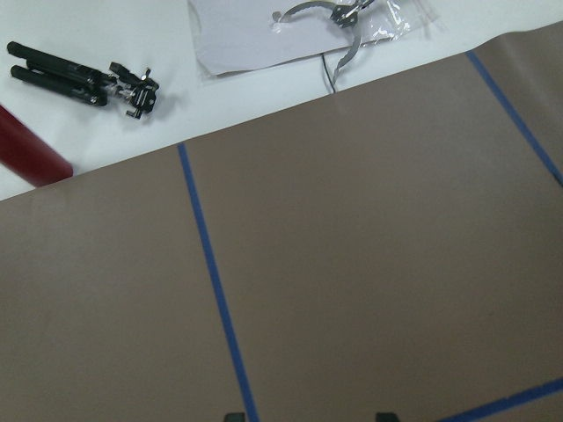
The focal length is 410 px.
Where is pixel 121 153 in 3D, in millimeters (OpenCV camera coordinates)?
(-210, -79, 536)

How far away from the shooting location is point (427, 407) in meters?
0.37

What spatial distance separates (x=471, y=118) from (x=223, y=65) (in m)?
0.34

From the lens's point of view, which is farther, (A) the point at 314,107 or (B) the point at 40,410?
(A) the point at 314,107

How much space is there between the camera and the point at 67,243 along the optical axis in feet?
1.51

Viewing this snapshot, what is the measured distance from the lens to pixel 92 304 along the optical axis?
16.92 inches

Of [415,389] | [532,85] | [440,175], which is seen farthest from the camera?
[532,85]

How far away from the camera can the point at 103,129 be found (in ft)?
1.80

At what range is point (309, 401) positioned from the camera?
378 millimetres

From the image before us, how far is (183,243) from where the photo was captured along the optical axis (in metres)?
0.45

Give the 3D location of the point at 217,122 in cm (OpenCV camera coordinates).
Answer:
(-8.5, -12.1, 54.5)

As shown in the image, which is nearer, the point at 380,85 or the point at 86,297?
the point at 86,297

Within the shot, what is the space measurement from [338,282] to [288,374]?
10.2 cm

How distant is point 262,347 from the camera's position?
40.0 centimetres

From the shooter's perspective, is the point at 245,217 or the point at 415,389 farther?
the point at 245,217

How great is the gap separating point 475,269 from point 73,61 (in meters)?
0.57

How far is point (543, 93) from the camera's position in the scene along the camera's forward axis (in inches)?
19.86

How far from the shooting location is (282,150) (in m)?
0.49

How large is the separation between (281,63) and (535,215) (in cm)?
37.3

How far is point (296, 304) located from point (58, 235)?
0.28m

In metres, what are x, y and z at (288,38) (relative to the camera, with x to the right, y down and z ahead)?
(0.010, -0.253, 0.591)

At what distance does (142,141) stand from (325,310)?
0.33 meters

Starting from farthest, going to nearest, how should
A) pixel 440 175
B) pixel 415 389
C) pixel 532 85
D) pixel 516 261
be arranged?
pixel 532 85, pixel 440 175, pixel 516 261, pixel 415 389
